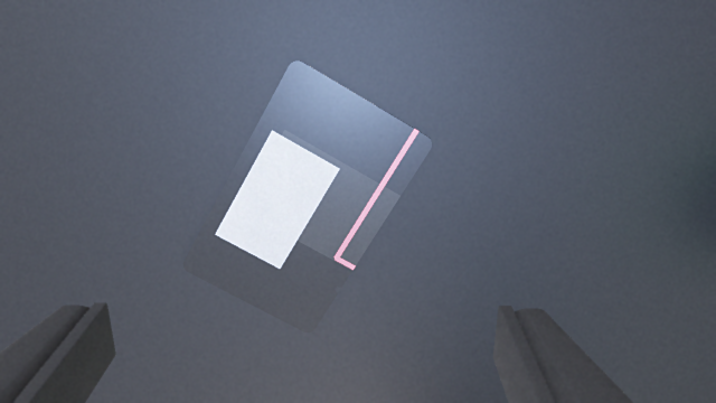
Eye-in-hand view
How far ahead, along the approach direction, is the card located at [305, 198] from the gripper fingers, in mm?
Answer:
Around 98 mm forward.
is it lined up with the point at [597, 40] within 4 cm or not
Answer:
No
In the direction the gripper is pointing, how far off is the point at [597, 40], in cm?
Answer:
Something like 10.0 cm.
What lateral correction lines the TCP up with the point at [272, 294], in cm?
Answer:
2.2 cm to the left, roughly.
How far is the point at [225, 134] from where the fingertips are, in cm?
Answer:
It's 10.7 cm.
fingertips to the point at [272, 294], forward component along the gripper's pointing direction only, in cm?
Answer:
9.6 cm in the pointing direction.
